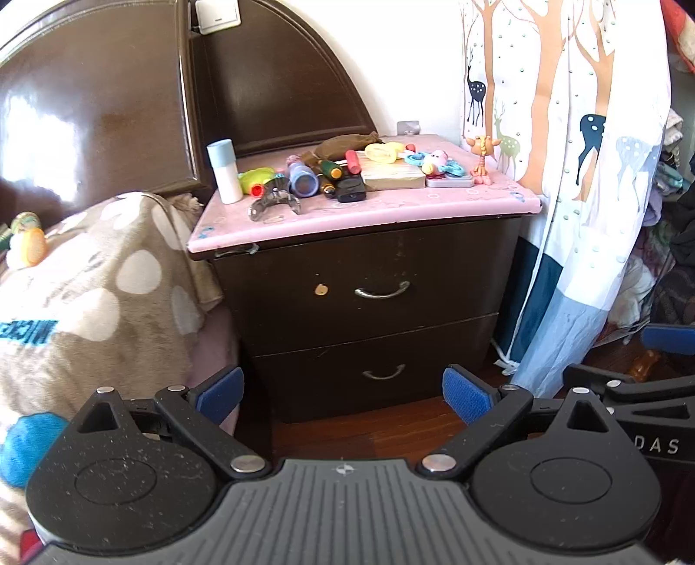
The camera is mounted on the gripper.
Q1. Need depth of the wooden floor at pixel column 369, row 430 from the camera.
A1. The wooden floor at pixel column 369, row 430 sits about 657 mm away.

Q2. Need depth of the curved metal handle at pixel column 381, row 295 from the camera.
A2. The curved metal handle at pixel column 381, row 295 sits about 452 mm away.

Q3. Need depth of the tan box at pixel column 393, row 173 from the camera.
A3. The tan box at pixel column 393, row 173 sits about 425 mm away.

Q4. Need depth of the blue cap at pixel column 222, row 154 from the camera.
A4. The blue cap at pixel column 222, row 154 sits about 398 mm away.

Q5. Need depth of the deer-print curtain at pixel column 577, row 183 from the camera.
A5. The deer-print curtain at pixel column 577, row 183 sits about 347 mm away.

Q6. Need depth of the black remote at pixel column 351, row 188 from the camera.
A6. The black remote at pixel column 351, row 188 sits about 402 mm away.

